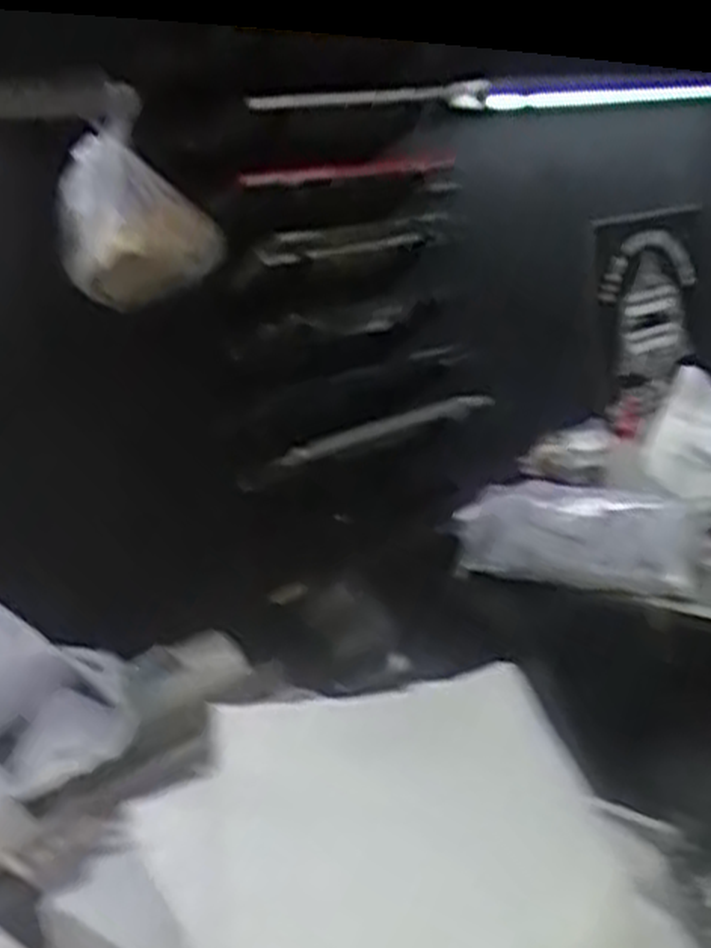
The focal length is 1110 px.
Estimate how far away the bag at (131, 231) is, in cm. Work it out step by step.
Opposite edges: (70, 149), (209, 274)
Real size ≈ 19.5 cm
Size in pixels = sqrt((209 - 70)^2 + (274 - 149)^2) = 187 px
Depth = focal length * real size / size in pixels = 1110 * 19.5 / 187 = 115.7 cm
